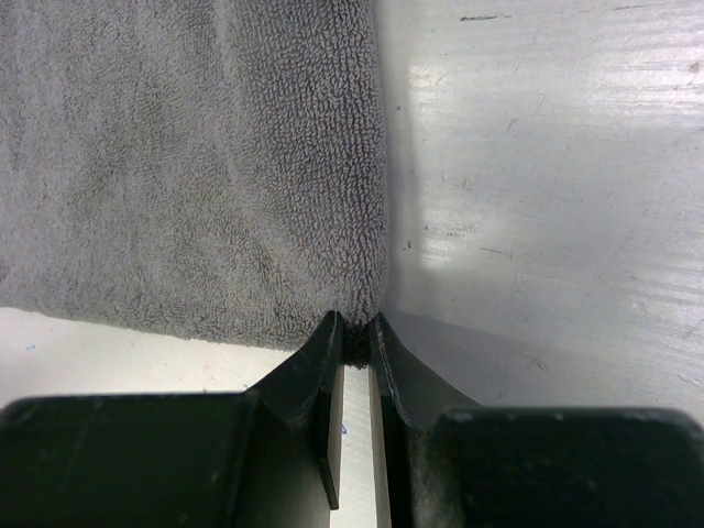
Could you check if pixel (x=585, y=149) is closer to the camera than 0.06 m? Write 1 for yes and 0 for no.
0
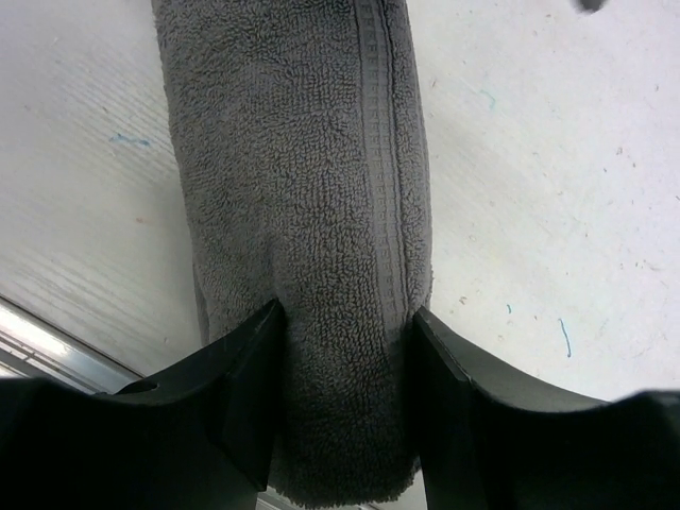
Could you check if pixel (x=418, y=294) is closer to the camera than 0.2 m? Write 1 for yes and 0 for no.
1
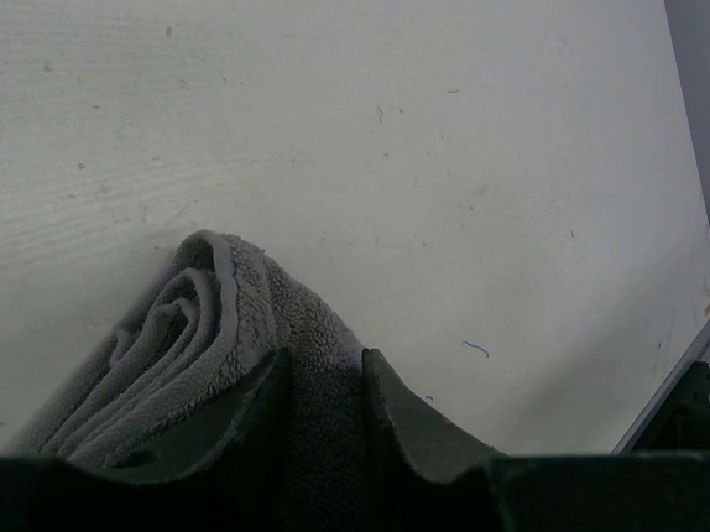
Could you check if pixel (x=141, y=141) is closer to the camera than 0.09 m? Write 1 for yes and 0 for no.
0
